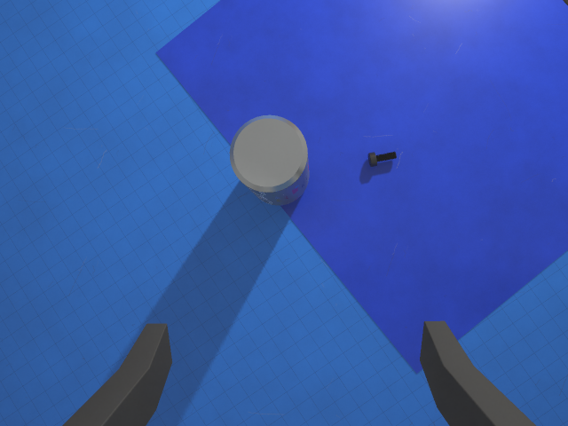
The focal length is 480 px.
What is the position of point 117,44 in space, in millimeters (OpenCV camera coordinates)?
(-189, -191, 547)

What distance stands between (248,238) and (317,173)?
0.102m

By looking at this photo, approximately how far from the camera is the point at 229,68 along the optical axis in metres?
0.536

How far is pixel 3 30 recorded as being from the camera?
55.8 cm

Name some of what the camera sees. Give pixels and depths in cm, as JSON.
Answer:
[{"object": "bolt", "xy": [380, 158], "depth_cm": 50.6}, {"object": "can", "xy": [271, 159], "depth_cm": 40.0}]

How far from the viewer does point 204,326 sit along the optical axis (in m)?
0.515

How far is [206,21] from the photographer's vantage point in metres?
0.542

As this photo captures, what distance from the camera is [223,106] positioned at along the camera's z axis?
533 millimetres

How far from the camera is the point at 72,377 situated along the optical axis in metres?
0.520

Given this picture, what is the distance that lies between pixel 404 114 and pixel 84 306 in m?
0.404

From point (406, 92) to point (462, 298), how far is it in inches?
8.95

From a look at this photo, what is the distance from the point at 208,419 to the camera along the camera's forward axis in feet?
1.664

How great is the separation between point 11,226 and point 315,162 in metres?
0.345

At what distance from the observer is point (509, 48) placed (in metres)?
0.517

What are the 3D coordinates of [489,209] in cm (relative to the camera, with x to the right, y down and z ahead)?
(21.7, -0.3, 50.5)
